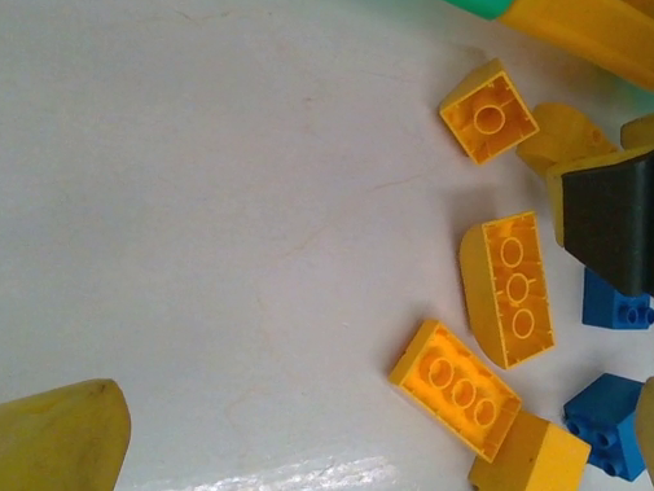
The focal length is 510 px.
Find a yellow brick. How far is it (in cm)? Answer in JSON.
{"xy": [439, 372], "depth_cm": 21.9}
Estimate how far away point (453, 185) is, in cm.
23.5
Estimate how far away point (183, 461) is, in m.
0.171
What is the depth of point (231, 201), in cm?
18.3
